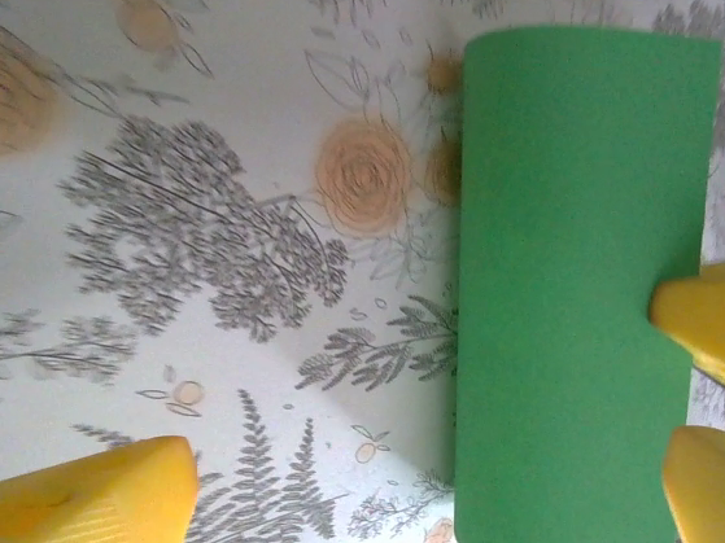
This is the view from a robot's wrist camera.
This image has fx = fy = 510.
what sideways move puts the gripper in line with the green sheet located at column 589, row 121?
Answer: right by 5.1 centimeters
How far must I push the gripper forward so the fingertips line up with the green sheet?
Answer: roughly 9.2 centimeters
